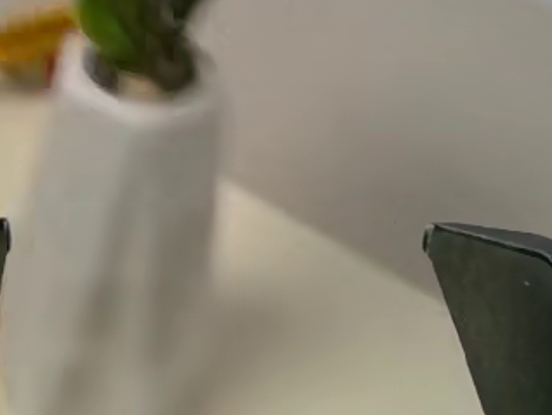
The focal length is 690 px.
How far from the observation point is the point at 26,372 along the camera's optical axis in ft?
0.704

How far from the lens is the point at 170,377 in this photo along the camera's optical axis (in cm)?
22.2

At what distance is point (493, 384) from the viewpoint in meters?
0.094

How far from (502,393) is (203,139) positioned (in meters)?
0.098

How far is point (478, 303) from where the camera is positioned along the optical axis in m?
0.097

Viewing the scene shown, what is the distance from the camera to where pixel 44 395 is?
212 millimetres

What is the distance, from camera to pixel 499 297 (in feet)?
0.299

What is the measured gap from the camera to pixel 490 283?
0.094 meters

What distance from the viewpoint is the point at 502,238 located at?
0.092 metres

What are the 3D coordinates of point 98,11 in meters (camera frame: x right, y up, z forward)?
(-0.041, 0.046, 0.154)

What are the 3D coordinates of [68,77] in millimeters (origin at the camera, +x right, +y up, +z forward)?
(-50, 32, 161)

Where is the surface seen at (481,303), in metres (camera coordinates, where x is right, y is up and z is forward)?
(0.026, -0.012, 0.096)

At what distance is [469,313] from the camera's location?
0.327ft
